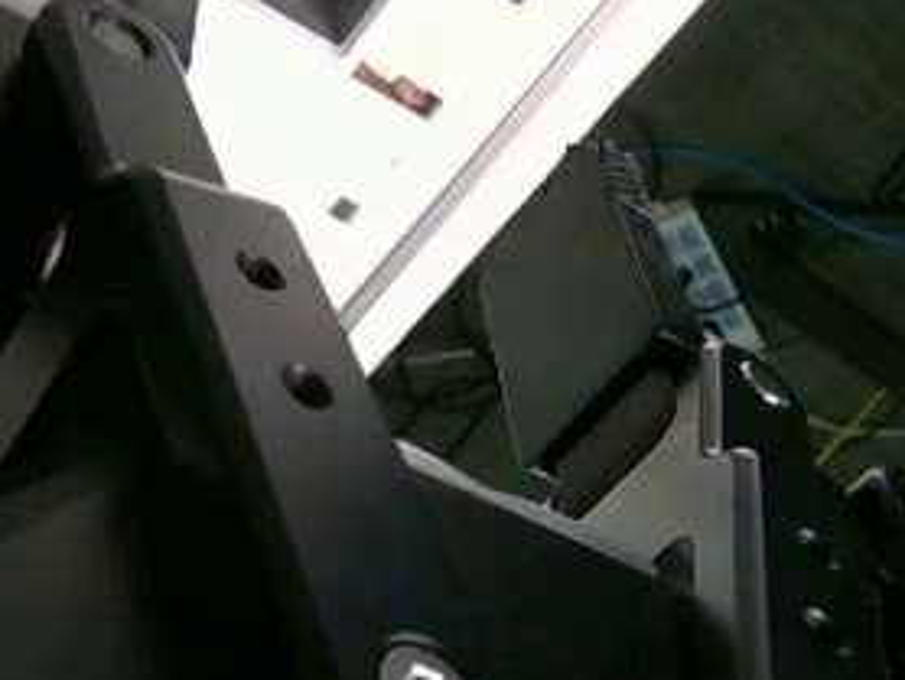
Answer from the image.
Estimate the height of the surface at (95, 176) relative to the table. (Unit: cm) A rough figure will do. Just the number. 22
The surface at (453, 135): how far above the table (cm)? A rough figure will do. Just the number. 0
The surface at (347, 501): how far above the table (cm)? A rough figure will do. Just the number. 25
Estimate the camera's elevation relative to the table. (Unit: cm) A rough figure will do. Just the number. 30
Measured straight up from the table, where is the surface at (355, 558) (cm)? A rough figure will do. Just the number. 25
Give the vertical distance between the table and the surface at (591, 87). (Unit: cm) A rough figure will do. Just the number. 0
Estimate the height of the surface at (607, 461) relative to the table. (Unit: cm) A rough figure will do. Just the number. 21
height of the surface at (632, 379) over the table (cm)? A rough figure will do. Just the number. 20
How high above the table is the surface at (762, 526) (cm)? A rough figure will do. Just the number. 23
